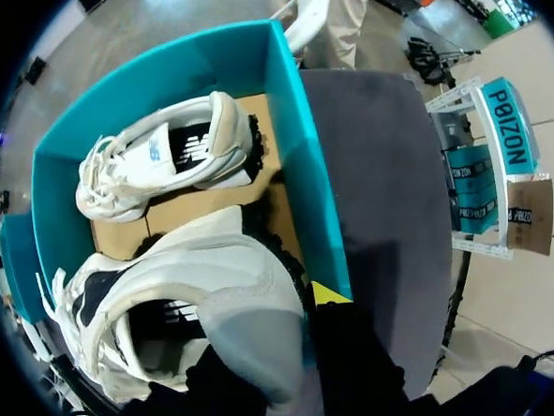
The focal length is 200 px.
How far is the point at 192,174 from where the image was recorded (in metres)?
0.160

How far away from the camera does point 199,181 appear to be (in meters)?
0.172

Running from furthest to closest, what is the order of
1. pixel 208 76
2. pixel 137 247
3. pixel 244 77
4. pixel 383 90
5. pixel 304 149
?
pixel 383 90 → pixel 137 247 → pixel 244 77 → pixel 208 76 → pixel 304 149

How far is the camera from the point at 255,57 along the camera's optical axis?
16.6cm

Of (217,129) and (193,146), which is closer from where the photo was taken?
(217,129)

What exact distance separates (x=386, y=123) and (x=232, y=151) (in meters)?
0.263

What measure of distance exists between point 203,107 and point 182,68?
58mm

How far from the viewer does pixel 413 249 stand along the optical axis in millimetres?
276

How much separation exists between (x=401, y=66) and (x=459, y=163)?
1094mm

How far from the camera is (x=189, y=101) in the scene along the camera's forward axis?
156 millimetres

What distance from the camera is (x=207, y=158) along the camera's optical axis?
153mm

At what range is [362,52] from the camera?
104.8 cm

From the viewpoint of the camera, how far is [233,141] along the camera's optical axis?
5.92 inches

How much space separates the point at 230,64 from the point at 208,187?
150mm

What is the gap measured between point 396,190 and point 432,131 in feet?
0.554

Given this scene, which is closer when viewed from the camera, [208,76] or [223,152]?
[223,152]

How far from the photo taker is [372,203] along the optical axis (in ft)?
0.884

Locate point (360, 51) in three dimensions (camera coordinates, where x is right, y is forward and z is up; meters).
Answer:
(0.595, 1.046, 1.207)

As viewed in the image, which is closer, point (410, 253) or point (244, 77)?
point (244, 77)

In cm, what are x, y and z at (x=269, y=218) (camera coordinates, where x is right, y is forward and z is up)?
(-1.0, 25.4, -1.4)

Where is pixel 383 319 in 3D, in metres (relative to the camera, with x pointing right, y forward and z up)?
(0.187, 0.275, -0.203)

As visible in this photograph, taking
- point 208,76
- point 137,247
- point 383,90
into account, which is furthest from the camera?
point 383,90

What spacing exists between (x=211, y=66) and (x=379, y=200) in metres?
0.287
